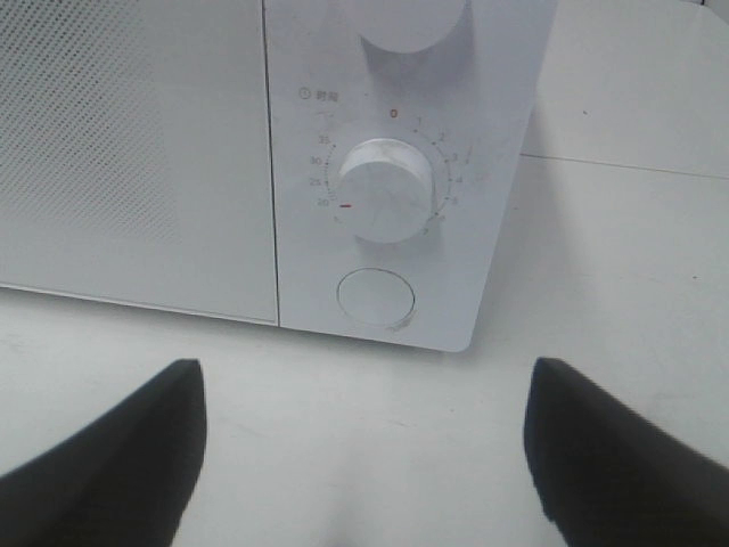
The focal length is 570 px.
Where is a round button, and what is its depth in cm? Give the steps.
Pixel: (376, 296)
Opposite edges: (338, 298), (414, 298)
Apparent size = 414 - 338 = 76 px
Physical size ≈ 3.5 cm
Distance from the camera = focal length * physical size / apparent size = 570 * 3.5 / 76 = 26.2 cm
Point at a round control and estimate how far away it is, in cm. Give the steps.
Pixel: (395, 25)
Opposite edges: (355, 26), (453, 26)
Apparent size = 453 - 355 = 98 px
Physical size ≈ 3.0 cm
Distance from the camera = focal length * physical size / apparent size = 570 * 3.0 / 98 = 17.4 cm
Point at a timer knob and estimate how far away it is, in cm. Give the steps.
Pixel: (385, 187)
Opposite edges: (385, 139), (385, 242)
Apparent size = 242 - 139 = 103 px
Physical size ≈ 3.9 cm
Distance from the camera = focal length * physical size / apparent size = 570 * 3.9 / 103 = 21.6 cm
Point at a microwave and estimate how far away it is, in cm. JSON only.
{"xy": [289, 164], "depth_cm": 22.6}
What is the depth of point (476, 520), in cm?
23.0
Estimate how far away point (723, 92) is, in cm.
65.6
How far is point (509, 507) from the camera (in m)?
0.235
